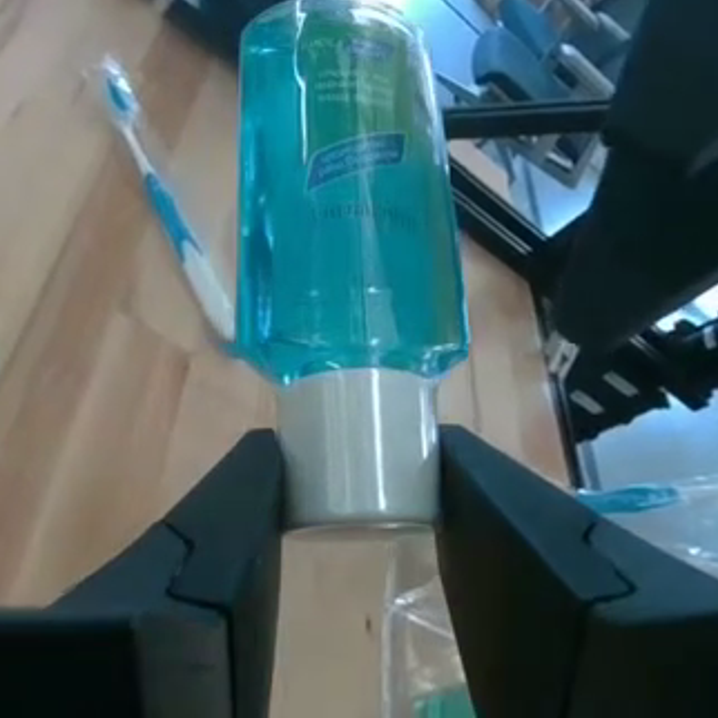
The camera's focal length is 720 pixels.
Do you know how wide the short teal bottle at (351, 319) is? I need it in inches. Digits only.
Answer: 1.3
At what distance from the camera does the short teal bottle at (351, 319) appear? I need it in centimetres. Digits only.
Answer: 10.0
